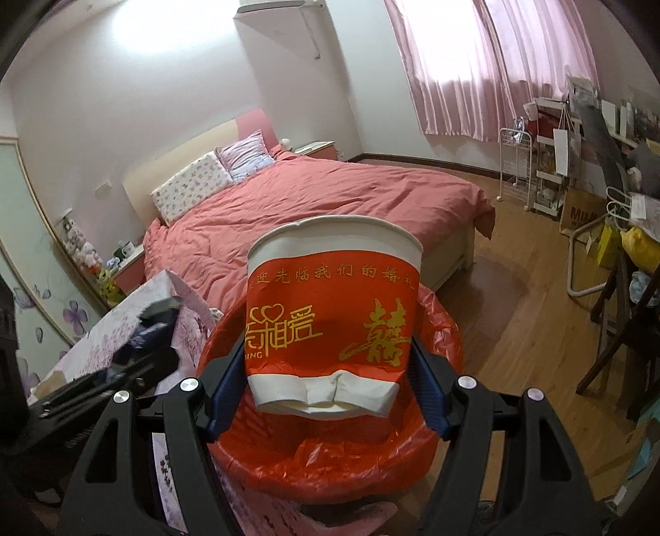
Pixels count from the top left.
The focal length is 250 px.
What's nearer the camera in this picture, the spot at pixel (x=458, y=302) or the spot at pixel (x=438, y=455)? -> the spot at pixel (x=438, y=455)
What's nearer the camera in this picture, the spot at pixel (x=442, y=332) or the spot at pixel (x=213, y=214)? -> the spot at pixel (x=442, y=332)
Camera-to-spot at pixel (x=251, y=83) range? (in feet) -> 6.3 ft
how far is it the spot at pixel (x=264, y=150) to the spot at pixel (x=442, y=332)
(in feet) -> 7.7 ft
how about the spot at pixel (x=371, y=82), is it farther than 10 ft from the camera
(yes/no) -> no
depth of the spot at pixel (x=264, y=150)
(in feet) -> 6.9 ft
